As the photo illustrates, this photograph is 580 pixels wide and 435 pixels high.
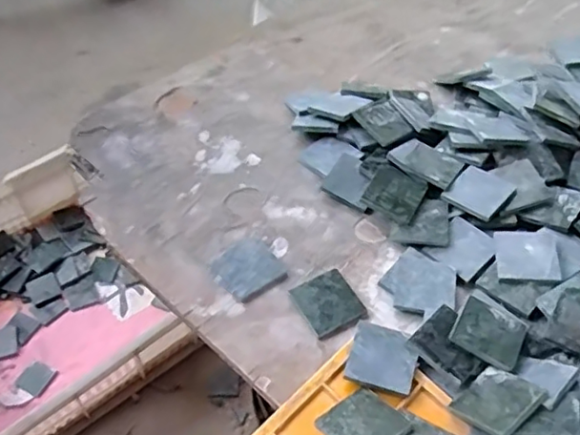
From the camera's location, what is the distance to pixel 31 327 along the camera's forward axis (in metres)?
0.99

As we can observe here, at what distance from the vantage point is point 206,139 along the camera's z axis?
24.44 inches

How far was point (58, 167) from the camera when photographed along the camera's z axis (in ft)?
3.36

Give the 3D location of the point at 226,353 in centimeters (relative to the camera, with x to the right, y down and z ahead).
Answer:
(-5.1, 11.0, 48.3)

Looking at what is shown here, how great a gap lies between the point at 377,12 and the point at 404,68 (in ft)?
0.33

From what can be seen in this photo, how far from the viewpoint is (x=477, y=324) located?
45.9 centimetres

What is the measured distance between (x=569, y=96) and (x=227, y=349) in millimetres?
404

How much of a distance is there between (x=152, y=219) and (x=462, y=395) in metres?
0.31

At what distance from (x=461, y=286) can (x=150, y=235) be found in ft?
0.91

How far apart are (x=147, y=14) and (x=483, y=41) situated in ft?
2.94

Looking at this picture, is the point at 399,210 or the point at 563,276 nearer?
the point at 563,276

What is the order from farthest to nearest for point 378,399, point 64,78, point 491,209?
point 64,78
point 491,209
point 378,399

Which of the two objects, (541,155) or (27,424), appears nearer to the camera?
(541,155)

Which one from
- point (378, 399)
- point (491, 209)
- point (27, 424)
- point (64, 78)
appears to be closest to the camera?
point (378, 399)

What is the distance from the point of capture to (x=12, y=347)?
3.170ft

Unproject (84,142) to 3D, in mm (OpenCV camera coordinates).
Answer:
(-209, -76, 604)

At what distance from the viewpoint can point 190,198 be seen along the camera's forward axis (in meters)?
0.57

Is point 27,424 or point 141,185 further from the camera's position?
point 27,424

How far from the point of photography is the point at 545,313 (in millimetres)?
475

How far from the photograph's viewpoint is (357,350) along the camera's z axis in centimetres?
45.9

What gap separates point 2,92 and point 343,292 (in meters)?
0.98

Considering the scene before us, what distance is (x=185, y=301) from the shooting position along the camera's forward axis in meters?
0.51

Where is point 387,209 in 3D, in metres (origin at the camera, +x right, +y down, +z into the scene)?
(0.089, -0.007, 0.548)
